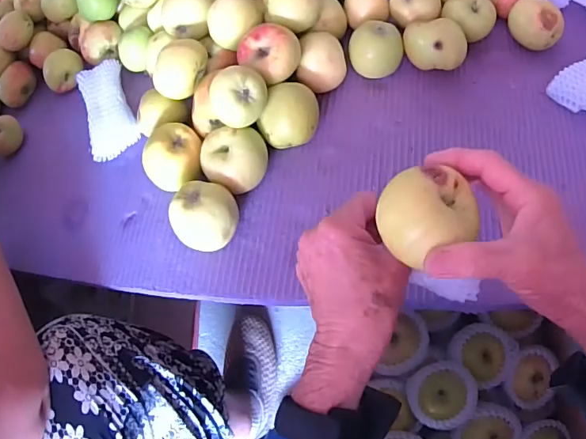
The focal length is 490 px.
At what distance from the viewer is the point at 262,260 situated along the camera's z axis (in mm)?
458

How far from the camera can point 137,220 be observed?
512 millimetres

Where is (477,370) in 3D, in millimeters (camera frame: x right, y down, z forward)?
(222, 196, 563)

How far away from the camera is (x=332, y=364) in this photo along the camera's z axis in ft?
0.986

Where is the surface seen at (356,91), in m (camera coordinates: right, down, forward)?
(0.067, -0.140, 0.516)

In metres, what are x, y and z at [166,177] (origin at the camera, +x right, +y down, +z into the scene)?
(-0.128, -0.039, 0.477)

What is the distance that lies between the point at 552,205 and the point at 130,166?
1.488ft

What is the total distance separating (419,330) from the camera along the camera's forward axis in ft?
1.869

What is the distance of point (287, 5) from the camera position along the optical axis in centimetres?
46.0

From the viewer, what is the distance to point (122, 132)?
0.551 m

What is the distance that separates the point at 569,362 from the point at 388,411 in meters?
0.141

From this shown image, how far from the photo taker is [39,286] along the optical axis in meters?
0.832

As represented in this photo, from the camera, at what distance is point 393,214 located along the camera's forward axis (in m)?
0.286

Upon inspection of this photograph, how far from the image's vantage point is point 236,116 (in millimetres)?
437

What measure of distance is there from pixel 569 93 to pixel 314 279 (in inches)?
13.35
